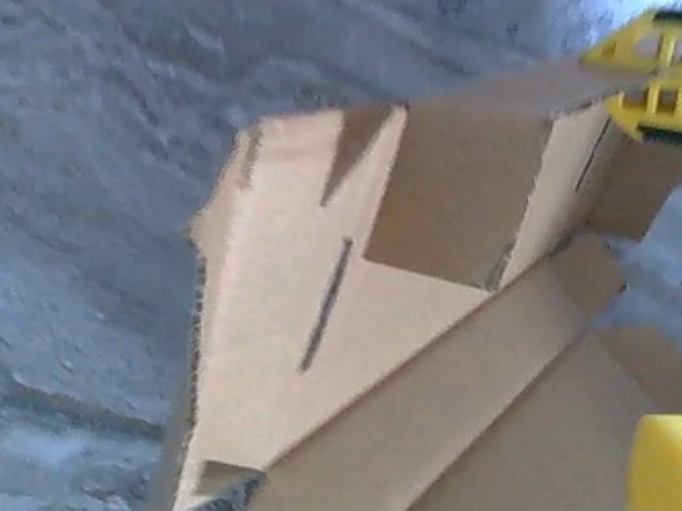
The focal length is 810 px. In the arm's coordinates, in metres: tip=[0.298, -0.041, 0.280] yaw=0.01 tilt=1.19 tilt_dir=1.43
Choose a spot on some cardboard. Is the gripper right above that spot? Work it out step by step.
Cardboard: at (401, 366)
Spot straight below the gripper: below the picture
Gap right in the picture ~ 0.133 m
Gap up in the picture ~ 0.137 m
Picture right, in the arm's axes = (cos(yaw), sin(yaw)) = (cos(0.01), sin(0.01)) = (1.000, 0.010)
Picture up, in the arm's axes = (-sin(yaw), cos(yaw)) = (-0.010, 1.000)
Move = gap right * picture right + gap up * picture up = 0.133 * (1.000, 0.010) + 0.137 * (-0.010, 1.000) = (0.132, 0.138) m
Goal = tip + move = (0.298, -0.041) + (0.132, 0.138) = (0.430, 0.097) m
Distance to move = sqrt(0.132**2 + 0.138**2) = 0.191 m
Lined up (within 0.02 m)? 0.191 >= 0.02, so no
